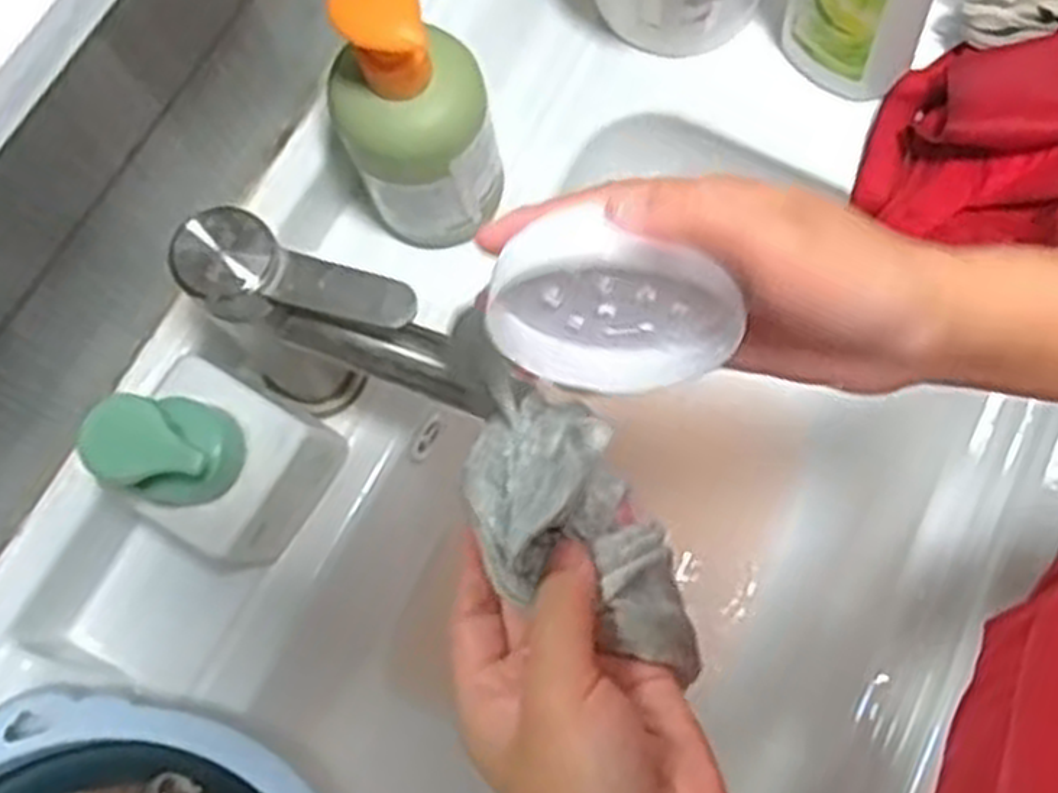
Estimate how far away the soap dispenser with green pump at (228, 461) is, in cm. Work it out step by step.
Opposite edges: (109, 396), (308, 519)
Actual size ≈ 10.6 cm
Size in pixels = sqrt((308 - 109)^2 + (519 - 396)^2) = 234 px
Focal length ≈ 1130 px
Distance = focal length * actual size / size in pixels = 1130 * 10.6 / 234 = 51.2 cm
